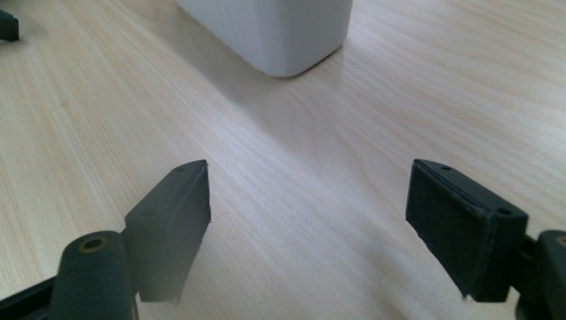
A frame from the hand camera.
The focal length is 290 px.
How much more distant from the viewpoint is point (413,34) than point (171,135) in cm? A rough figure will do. 3
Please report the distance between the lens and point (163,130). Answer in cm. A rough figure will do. 17
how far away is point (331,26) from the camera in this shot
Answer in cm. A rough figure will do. 17
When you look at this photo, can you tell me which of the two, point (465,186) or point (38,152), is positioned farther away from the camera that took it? point (38,152)
